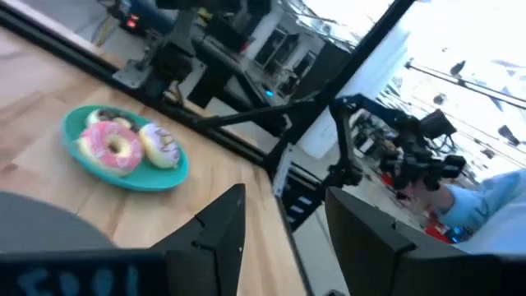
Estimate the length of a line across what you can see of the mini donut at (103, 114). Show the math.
Real span ~ 7.1 cm
Edge pixels: (88, 115), (134, 121)
Span in the image = sqrt((134 - 88)**2 + (121 - 115)**2) = 46 px
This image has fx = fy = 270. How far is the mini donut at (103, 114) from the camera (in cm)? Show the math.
Depth = focal length * real span / span in the image = 270 * 7.1 / 46 = 41.7 cm
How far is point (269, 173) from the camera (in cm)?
73.0
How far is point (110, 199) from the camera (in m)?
0.337
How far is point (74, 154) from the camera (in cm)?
33.4
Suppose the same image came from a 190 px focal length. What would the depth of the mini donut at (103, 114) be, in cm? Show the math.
Depth = focal length * real span / span in the image = 190 * 7.1 / 46 = 29.3 cm
